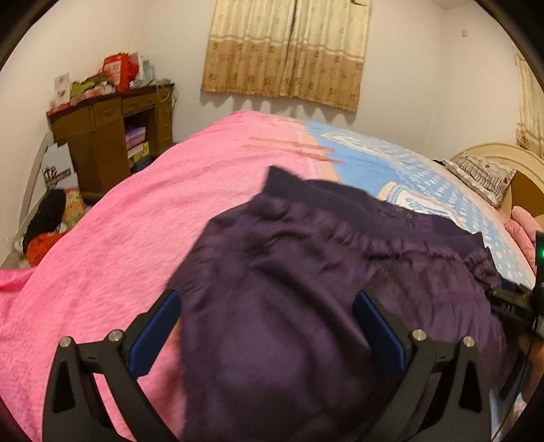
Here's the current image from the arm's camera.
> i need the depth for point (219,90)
Depth: 1507 mm.
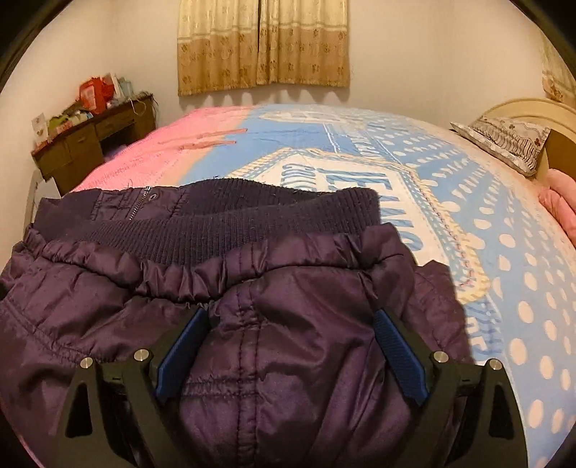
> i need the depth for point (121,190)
Depth: 184 mm.
